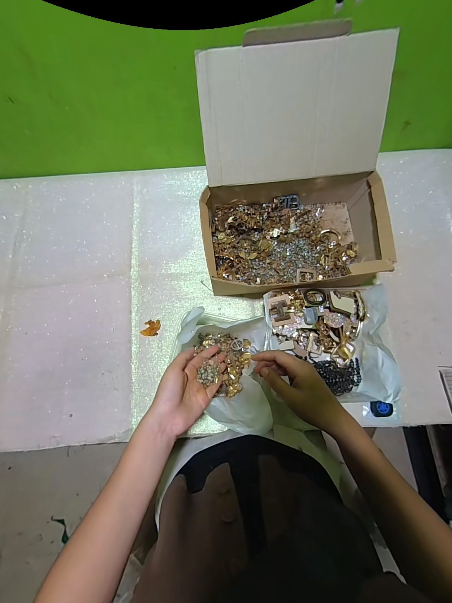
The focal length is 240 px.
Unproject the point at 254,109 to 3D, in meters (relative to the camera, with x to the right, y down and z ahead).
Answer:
(0.049, -0.325, 0.402)

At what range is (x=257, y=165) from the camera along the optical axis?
43.6cm

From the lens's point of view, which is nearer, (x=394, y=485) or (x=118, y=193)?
(x=394, y=485)

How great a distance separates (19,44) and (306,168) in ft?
1.57

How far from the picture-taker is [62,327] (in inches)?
19.39

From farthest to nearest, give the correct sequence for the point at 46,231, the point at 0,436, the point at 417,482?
the point at 417,482 → the point at 46,231 → the point at 0,436

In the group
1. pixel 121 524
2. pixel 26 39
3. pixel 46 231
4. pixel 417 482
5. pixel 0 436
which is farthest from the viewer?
pixel 417 482

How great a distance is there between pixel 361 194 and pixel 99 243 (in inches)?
22.68

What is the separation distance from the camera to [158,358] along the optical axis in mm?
480

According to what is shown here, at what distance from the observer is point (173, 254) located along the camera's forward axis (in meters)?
0.53

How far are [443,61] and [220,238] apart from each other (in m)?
0.49

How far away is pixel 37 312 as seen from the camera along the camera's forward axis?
50.3 centimetres

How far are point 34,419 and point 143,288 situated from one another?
0.32 m

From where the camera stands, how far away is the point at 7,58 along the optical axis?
1.177 feet

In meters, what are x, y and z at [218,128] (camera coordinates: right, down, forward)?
(-0.013, -0.299, 0.409)

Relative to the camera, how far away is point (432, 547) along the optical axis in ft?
0.77

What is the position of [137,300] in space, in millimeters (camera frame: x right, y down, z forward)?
(-188, -2, 504)

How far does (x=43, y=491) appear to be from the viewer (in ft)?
3.31

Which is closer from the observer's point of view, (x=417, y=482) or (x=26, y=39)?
(x=26, y=39)

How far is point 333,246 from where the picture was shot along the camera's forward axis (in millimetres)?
504

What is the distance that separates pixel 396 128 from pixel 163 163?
53.6cm

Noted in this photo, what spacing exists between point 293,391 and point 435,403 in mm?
352
